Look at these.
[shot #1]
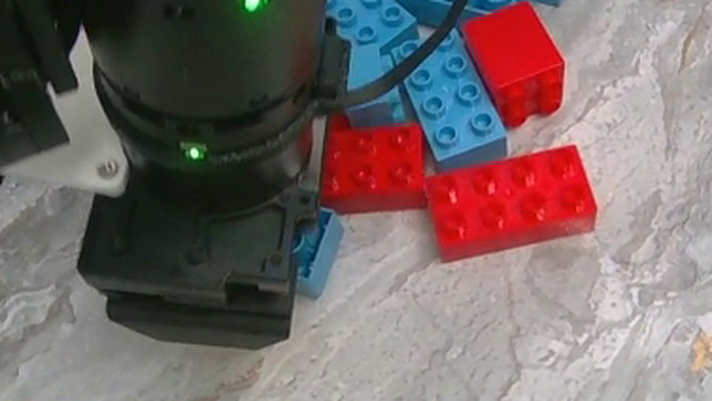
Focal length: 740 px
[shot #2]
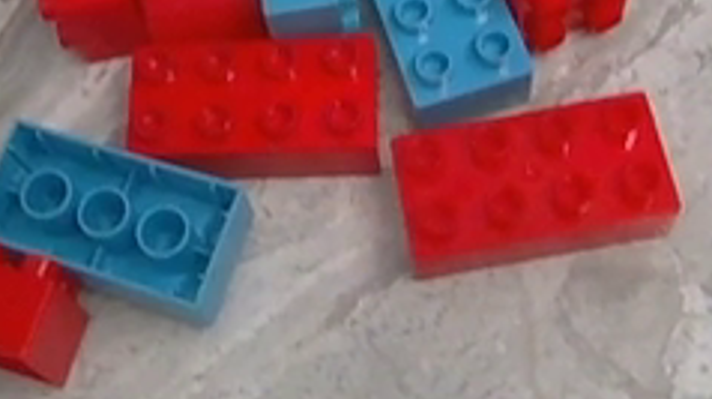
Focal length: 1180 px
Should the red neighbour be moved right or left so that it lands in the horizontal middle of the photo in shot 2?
Left
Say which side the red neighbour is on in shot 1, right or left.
Right
